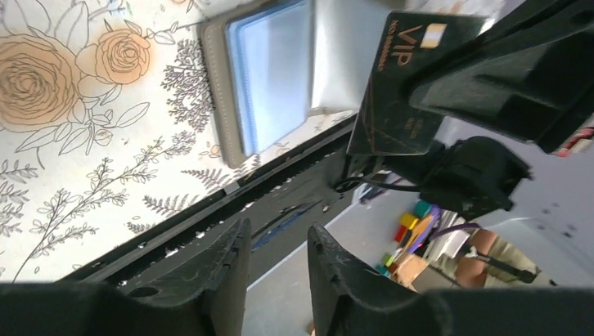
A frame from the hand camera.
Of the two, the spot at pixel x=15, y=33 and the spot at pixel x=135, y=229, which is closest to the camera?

The spot at pixel x=15, y=33.

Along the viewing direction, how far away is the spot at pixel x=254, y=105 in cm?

Approx. 23.4 centimeters.

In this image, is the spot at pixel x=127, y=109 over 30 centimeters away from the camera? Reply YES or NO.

NO.

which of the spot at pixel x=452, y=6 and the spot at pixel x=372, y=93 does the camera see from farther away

The spot at pixel x=452, y=6.

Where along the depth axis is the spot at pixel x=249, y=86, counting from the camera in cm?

Approx. 22.3 centimeters.

